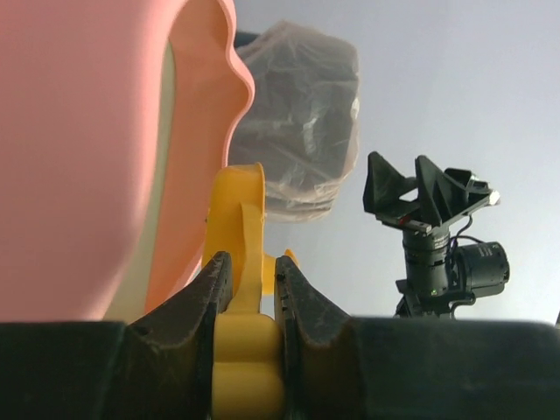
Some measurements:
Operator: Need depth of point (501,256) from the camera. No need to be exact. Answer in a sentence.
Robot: The estimated depth of point (501,256) from the camera is 20 in.
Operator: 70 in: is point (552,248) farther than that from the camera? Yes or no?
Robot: no
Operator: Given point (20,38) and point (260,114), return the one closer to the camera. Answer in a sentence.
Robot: Looking at point (20,38) and point (260,114), the camera sits closer to point (20,38).
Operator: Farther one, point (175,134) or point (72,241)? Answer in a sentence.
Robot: Comparing how far point (175,134) and point (72,241) are from the camera, the farther is point (175,134).
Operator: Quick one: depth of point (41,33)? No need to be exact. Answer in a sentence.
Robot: Point (41,33) sits 4 in from the camera.
